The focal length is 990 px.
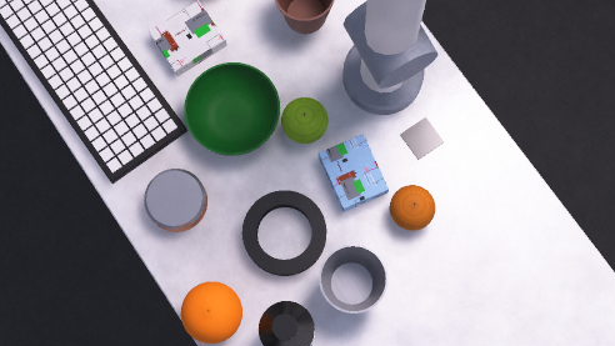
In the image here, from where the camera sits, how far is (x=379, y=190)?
4.480 feet

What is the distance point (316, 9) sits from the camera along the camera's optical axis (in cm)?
144.4

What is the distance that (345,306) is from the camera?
1323 mm

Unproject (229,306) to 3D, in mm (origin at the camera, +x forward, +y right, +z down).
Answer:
(1297, -102, 174)

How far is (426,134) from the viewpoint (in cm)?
140.6

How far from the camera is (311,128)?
1.356 meters

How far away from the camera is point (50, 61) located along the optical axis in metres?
1.423

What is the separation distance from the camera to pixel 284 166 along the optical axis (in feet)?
4.600

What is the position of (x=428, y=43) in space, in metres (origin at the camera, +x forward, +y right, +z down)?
(1.234, 0.150, -0.162)

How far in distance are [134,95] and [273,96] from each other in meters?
0.200

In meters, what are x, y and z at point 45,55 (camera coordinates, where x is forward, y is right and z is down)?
(1.425, -0.379, -0.170)

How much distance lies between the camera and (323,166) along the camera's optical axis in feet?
4.573

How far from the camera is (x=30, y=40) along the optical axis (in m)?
1.427
